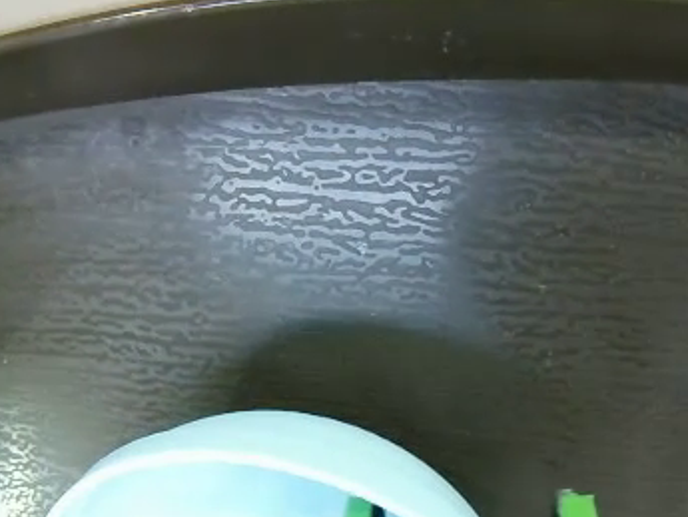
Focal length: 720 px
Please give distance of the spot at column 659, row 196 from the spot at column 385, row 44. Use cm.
approximately 6.4 cm
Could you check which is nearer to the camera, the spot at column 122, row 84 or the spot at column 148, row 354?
the spot at column 122, row 84
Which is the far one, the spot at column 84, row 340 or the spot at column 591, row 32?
the spot at column 84, row 340
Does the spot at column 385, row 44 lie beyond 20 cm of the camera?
no
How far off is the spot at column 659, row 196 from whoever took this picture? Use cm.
approximately 14.1 cm
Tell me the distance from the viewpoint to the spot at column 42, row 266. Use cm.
approximately 17.8 cm
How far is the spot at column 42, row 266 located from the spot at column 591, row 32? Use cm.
approximately 14.1 cm
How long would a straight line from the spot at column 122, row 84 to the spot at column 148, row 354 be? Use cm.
approximately 6.7 cm
